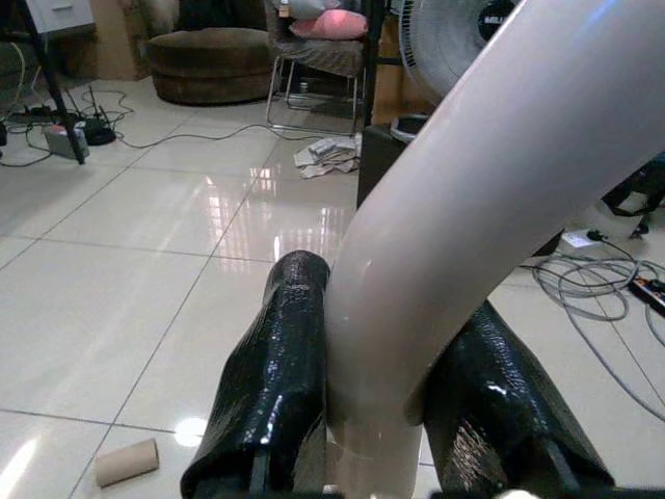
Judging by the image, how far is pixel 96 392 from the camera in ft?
2.592

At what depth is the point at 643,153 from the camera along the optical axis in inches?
2.92

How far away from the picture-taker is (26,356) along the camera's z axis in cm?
84.8

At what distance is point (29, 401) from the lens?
77.0 cm

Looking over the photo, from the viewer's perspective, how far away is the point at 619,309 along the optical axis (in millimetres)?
1020

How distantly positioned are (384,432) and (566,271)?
121.9 centimetres

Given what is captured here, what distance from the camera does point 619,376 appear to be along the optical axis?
0.861 metres

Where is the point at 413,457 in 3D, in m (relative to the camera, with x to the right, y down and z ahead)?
(0.018, 0.046, 0.092)

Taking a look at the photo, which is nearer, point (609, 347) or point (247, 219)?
point (609, 347)

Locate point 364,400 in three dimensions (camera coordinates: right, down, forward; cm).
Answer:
(0.5, 2.5, 6.9)

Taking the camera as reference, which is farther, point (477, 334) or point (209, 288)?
point (209, 288)

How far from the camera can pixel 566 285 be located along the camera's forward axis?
108.2cm

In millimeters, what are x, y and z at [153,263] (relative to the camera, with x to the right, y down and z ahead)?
(-465, 44, 1089)

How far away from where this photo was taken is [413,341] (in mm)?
61

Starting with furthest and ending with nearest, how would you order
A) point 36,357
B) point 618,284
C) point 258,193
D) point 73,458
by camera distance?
1. point 258,193
2. point 618,284
3. point 36,357
4. point 73,458

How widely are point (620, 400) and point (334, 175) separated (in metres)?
1.067

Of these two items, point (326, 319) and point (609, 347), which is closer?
point (326, 319)

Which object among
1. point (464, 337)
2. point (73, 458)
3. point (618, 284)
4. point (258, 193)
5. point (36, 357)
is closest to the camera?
point (464, 337)

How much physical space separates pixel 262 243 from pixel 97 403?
1.828 ft

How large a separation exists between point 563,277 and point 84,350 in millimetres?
1153

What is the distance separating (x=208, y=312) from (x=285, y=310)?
942 mm

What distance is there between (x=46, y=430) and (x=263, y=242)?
2.093 ft

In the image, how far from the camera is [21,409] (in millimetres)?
759
